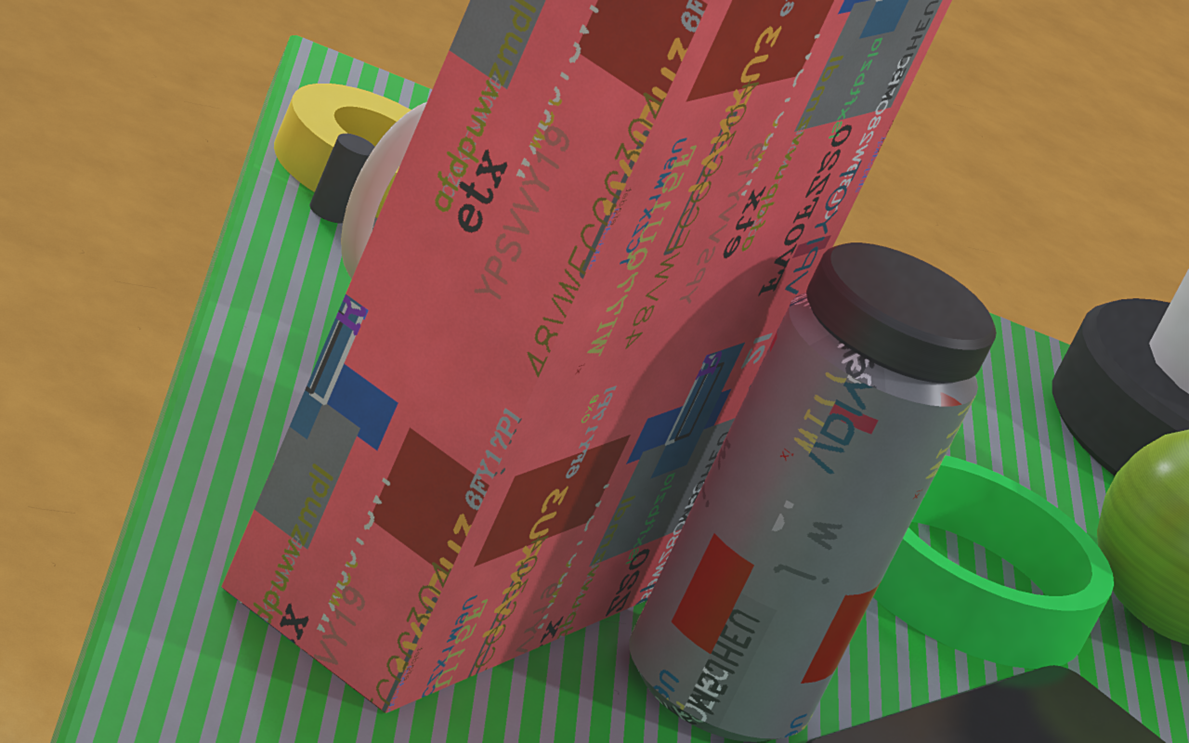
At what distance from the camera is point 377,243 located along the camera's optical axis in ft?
3.52

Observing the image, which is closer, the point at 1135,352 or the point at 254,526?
the point at 254,526

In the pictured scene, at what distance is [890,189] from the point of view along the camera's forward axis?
3463 millimetres

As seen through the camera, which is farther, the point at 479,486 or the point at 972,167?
the point at 972,167

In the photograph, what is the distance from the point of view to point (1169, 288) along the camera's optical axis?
11.566 ft

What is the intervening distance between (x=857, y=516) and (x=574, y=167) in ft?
0.51

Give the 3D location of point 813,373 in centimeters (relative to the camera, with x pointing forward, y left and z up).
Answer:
(111.5, -6.3, -0.1)

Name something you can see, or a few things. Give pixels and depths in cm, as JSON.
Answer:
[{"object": "cap", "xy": [340, 176], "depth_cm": 136.3}]

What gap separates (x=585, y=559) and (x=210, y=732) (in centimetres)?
14.9

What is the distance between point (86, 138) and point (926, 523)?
1636 millimetres

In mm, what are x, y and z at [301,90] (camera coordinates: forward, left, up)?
(1411, 106, 102)

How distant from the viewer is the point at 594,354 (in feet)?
3.53

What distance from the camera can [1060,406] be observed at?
1.47 metres

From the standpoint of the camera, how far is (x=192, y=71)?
3.08 metres

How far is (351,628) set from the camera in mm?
1103

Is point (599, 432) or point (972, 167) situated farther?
point (972, 167)

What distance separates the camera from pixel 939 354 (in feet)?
3.63

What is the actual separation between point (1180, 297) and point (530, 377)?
476 millimetres
